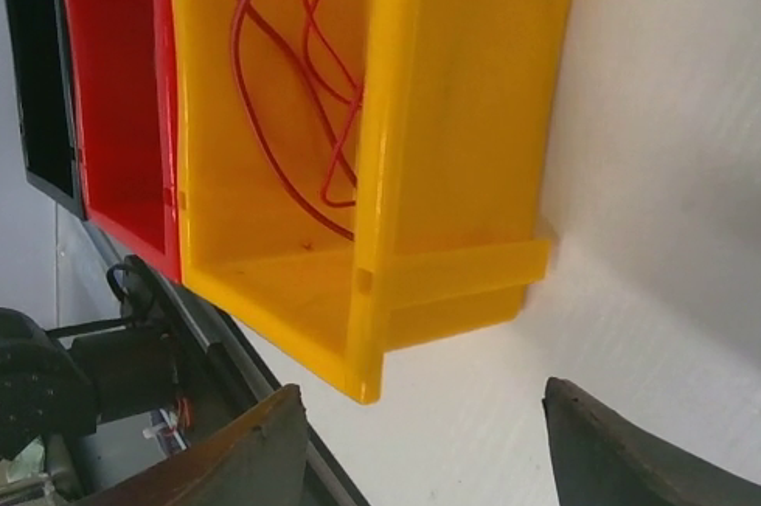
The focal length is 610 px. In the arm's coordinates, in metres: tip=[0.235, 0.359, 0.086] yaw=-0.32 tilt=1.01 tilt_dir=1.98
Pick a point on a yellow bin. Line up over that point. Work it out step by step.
Yellow bin: at (449, 27)
Going straight down, the gripper lands at: (592, 345)
Offset right in the picture ≈ -0.007 m
Offset up in the picture ≈ 0.088 m
Picture right, in the arm's axes = (cos(yaw), sin(yaw)) = (cos(-0.32), sin(-0.32)) = (0.949, -0.315)
Picture up, in the arm's axes = (-sin(yaw), cos(yaw)) = (0.315, 0.949)
Move = offset right × picture right + offset up × picture up = -0.007 × (0.949, -0.315) + 0.088 × (0.315, 0.949) = (0.021, 0.086) m
New position = tip + move = (0.235, 0.359) + (0.021, 0.086) = (0.256, 0.445) m
Length of the move = √(0.021² + 0.086²) = 0.089 m
Lined up already (within 0.02 m)? 0.089 ≥ 0.02, so no
